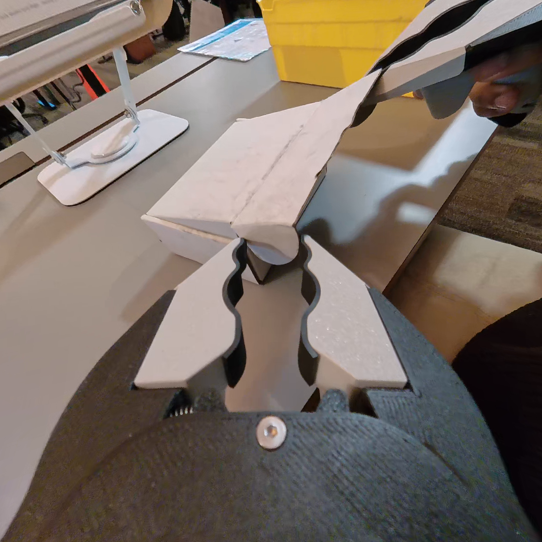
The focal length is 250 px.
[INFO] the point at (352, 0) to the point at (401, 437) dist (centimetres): 41
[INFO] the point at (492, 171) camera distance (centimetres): 112
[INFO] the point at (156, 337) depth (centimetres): 8
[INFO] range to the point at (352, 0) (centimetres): 27
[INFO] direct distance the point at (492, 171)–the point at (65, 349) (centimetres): 161
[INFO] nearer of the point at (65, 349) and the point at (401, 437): point at (401, 437)
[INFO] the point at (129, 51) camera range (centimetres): 333
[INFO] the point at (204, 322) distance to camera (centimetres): 8
